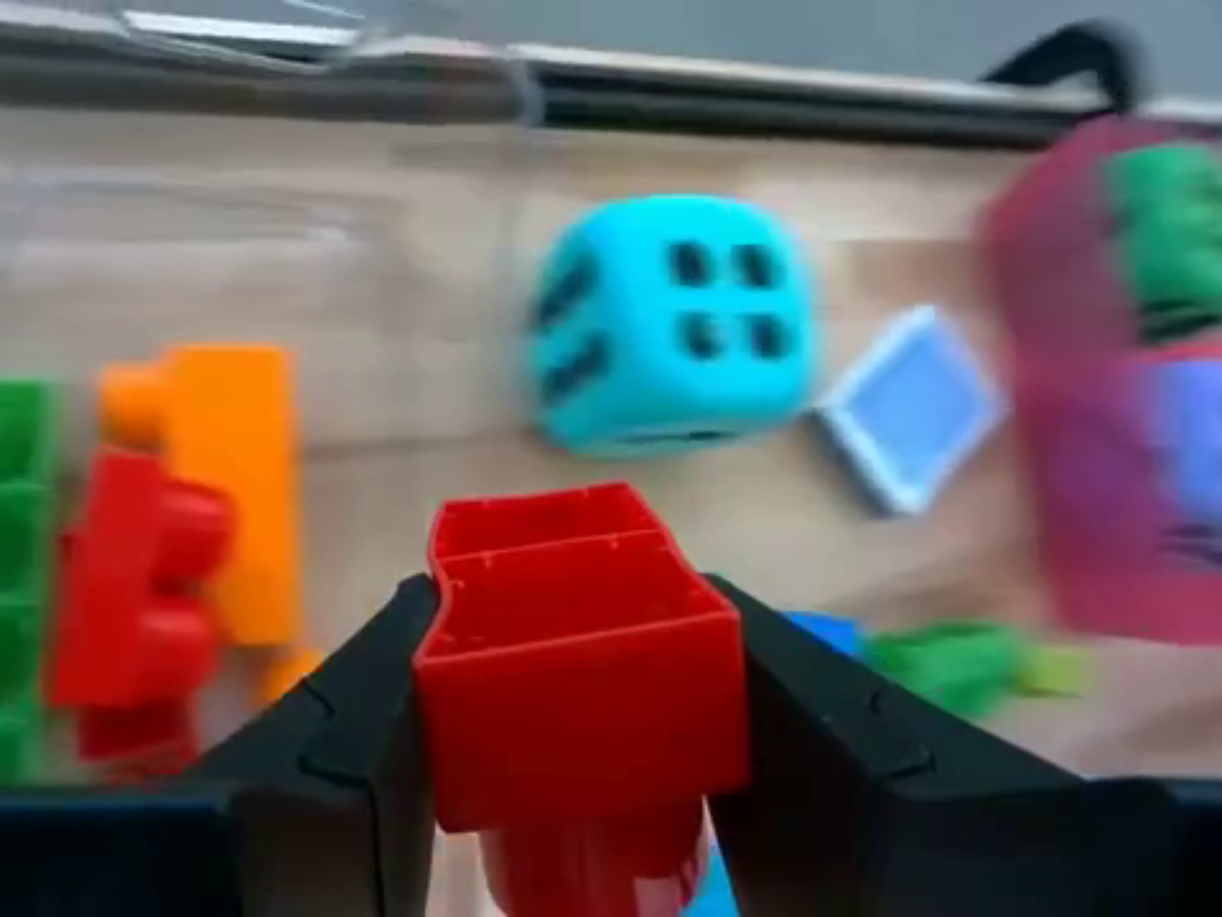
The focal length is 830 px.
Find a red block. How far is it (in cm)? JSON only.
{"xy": [579, 673], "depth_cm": 7.7}
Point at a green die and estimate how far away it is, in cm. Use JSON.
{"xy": [1195, 212], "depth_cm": 37.4}
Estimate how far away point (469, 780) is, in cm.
7.8
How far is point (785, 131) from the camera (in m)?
0.408
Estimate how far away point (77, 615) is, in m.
0.199
